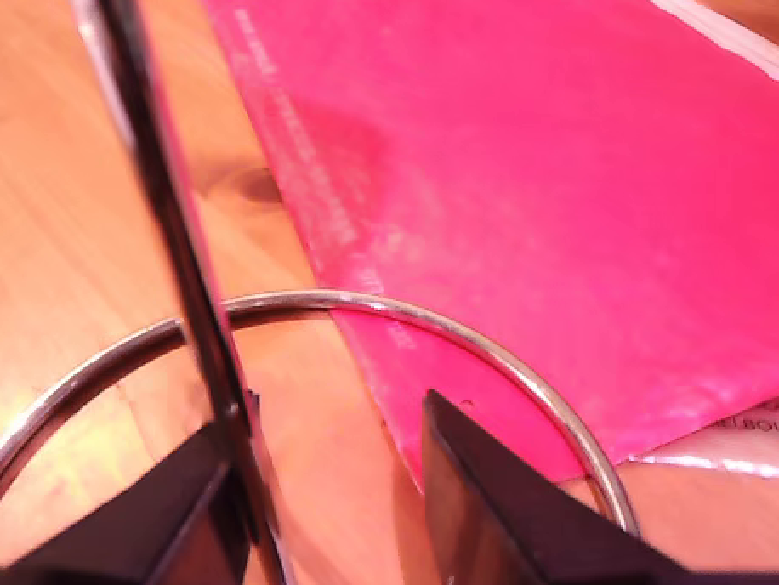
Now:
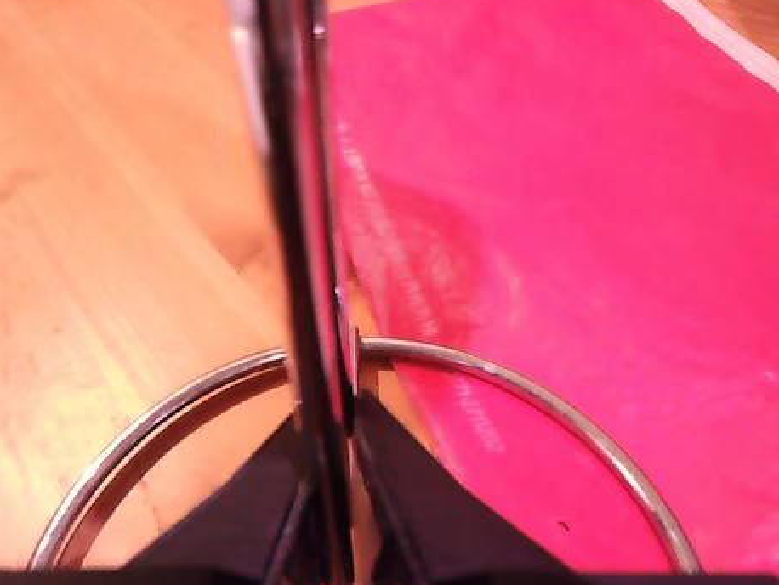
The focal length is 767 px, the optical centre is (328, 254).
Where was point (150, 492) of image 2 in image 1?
[126, 391]
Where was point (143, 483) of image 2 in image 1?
[118, 386]
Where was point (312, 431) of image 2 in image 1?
on the gripper
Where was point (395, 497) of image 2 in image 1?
on the gripper
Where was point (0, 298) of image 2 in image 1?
out of view
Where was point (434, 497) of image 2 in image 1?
on the gripper
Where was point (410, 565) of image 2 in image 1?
on the gripper
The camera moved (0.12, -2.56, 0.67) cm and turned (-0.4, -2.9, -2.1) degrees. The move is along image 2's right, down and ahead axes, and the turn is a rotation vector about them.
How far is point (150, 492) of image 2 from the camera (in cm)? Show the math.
In image 1: (126, 391)
Lens distortion: small
Without the rotation = (126, 391) rotated by (0.4, 2.9, 2.1) degrees = (163, 377)
Shift in y = 377 − 492 = -115 px
Pixels from centre = 377 − 254 = 123 px
Depth = (focal length × move down − pixels from centre × move ahead) / shift = (767 × (-2.56) − 123 × 0.67) / (-115) = (-1963.52 − 82.41) / (-115) = -2045.93 / (-115) = 17.8 cm
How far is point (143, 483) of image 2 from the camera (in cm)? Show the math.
In image 1: (118, 386)
Lens distortion: small
Without the rotation = (118, 386) rotated by (0.4, 2.9, 2.1) degrees = (155, 372)
Shift in y = 372 − 483 = -111 px
Pixels from centre = 372 − 254 = 118 px
Depth = (focal length × move down − pixels from centre × move ahead) / shift = (767 × (-2.56) − 118 × 0.67) / (-111) = (-1963.52 − 79.06) / (-111) = -2042.58 / (-111) = 18.4 cm
